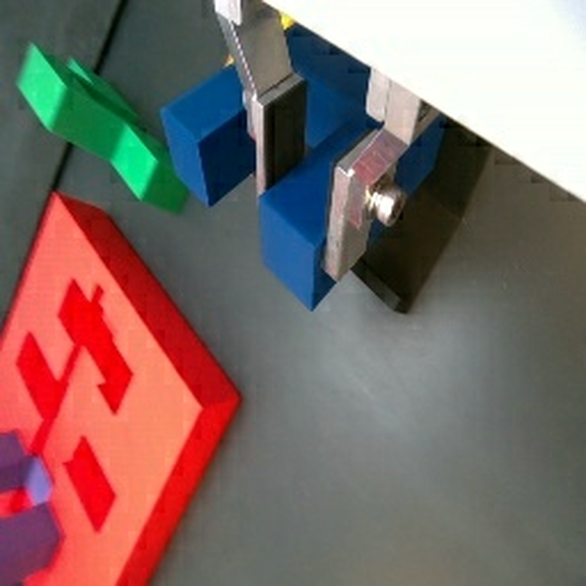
Query: Is the point at (317,175) nearer the camera than the point at (349,211), or is it the reverse?
Result: The point at (349,211).
Query: Depth of the point at (262,484) from the viewer?
Result: 0.284 metres.
Query: The point at (390,534) nearer to the lens than the point at (191,131)? (yes/no)
Result: No.
Query: Which has the larger depth value, the point at (42,555) or the point at (17,275)?
Result: The point at (17,275).
Query: How far does the point at (349,211) sit from the point at (390,534)?
Result: 0.188 metres.
Query: In the actual world, the point at (191,131) is how far from the point at (17,275)?
Result: 0.392 metres.
